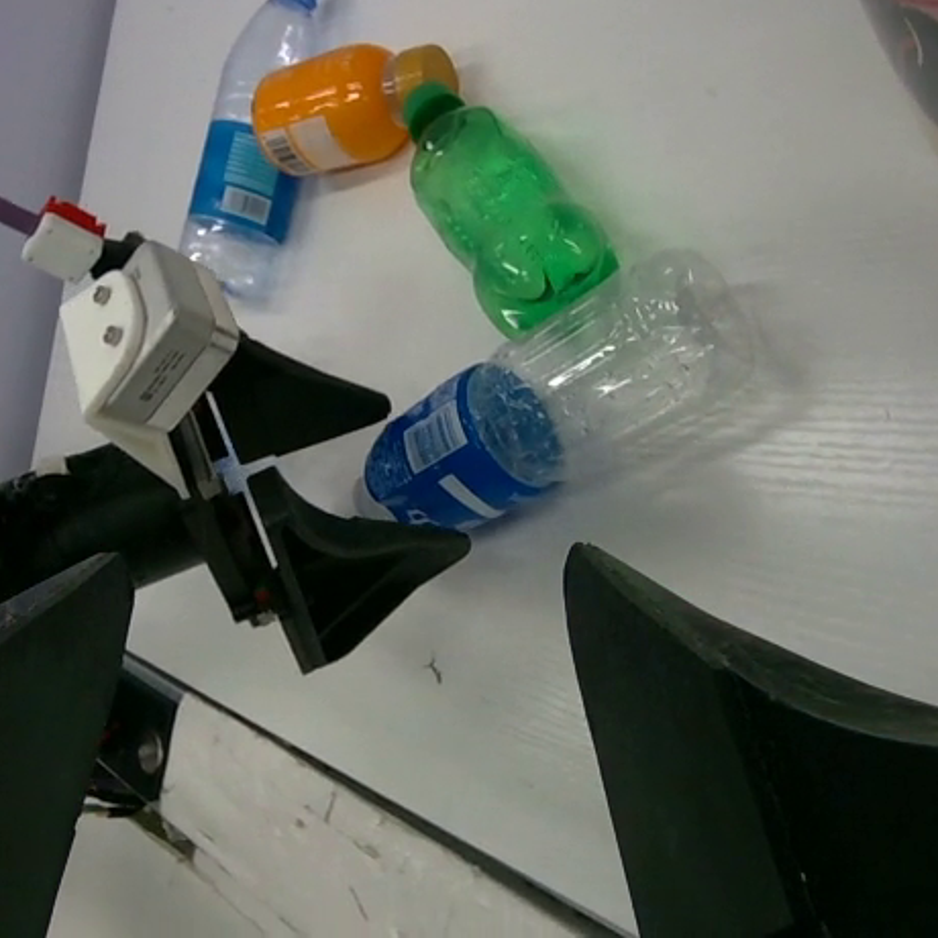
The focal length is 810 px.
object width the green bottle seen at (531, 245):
0.057 meters.
